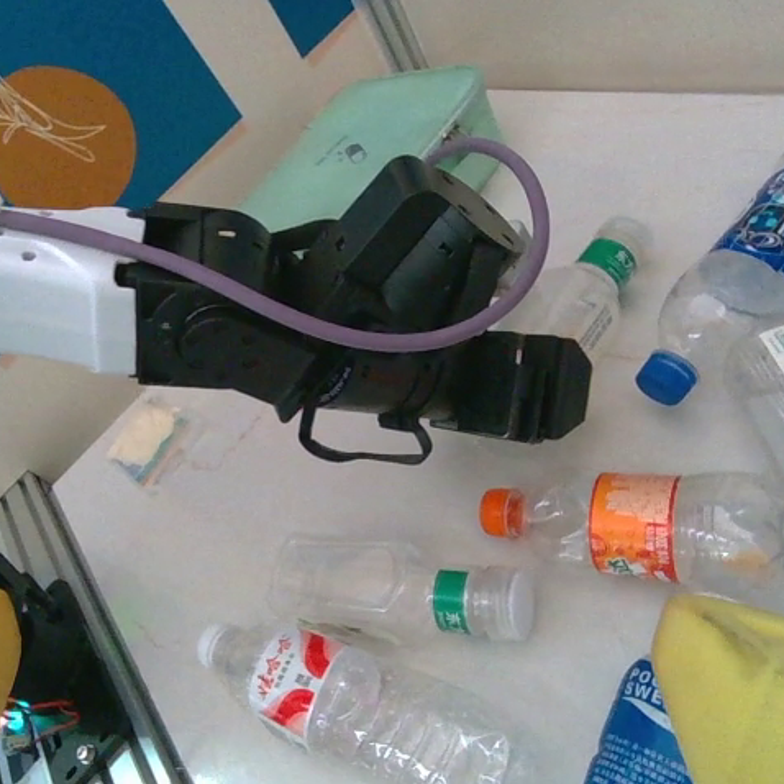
- Estimate the left/right move needed to align the gripper with the blue-labelled bottle at column 779, row 241.
a. 0.268 m left b. 0.268 m right
- b
- How far to the left or right of where the gripper is pointing is the blue cap?
a. 0.200 m left b. 0.200 m right
- b
- Depth reading at the blue-labelled bottle at column 779, row 241?
a. 0.383 m b. 0.243 m
- a
- Where is the white-capped bottle at column 379, row 589 left-right relative to the gripper fingers, and how far?
a. 0.028 m right b. 0.028 m left
- a
- Robot self-check: advance 0.7 m in gripper direction; still short of the blue cap?
a. No b. Yes
- a
- How far past the fingertips, in the pointing direction, is the white-capped bottle at column 379, row 589?
a. 0.220 m b. 0.050 m c. 0.082 m d. 0.135 m
- a
